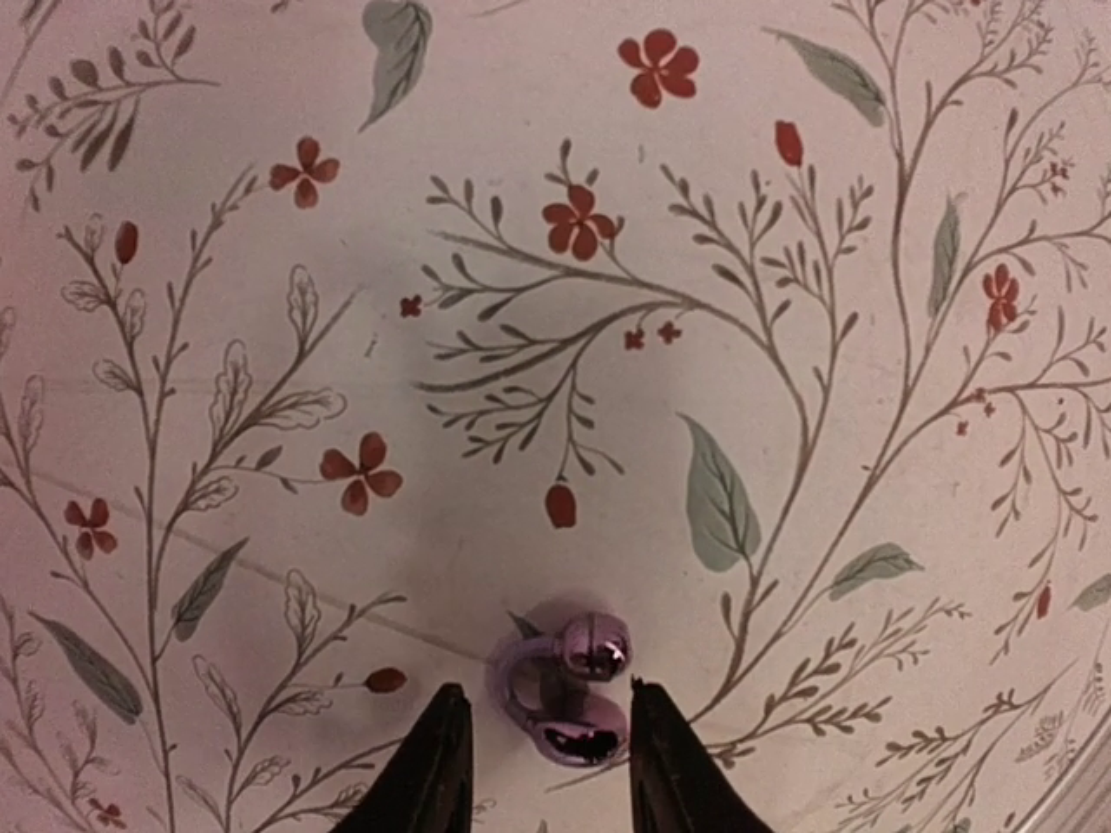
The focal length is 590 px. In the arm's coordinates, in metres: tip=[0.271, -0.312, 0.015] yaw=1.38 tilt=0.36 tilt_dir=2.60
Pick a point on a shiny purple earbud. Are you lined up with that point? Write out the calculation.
Shiny purple earbud: at (584, 733)
Where the gripper would land: (543, 670)
Gap right in the picture ≈ 0.007 m
Gap up in the picture ≈ -0.008 m
Picture right, in the arm's axes = (cos(yaw), sin(yaw)) = (cos(1.38), sin(1.38)) = (0.190, 0.982)
Picture up, in the arm's axes = (-sin(yaw), cos(yaw)) = (-0.982, 0.190)
Move = gap right * picture right + gap up * picture up = 0.007 * (0.190, 0.982) + (-0.008) * (-0.982, 0.190) = (0.009, 0.005) m
Goal = tip + move = (0.271, -0.312) + (0.009, 0.005) = (0.280, -0.307) m
Length of the move = sqrt(0.009^2 + 0.005^2) = 0.010 m
Lined up (within 0.02 m)? 0.010 < 0.02, so yes
